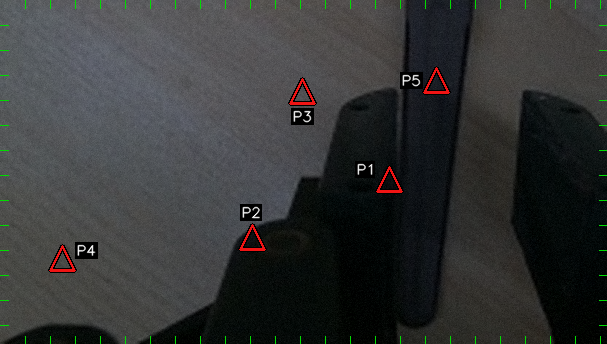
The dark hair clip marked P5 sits 105 mm from the camera.
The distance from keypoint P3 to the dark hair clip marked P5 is 27 mm.
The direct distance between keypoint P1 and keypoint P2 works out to 17 mm.
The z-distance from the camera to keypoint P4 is 136 mm.
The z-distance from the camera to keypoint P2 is 73 mm.
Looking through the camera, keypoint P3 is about 120 mm away.
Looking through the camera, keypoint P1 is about 76 mm away.
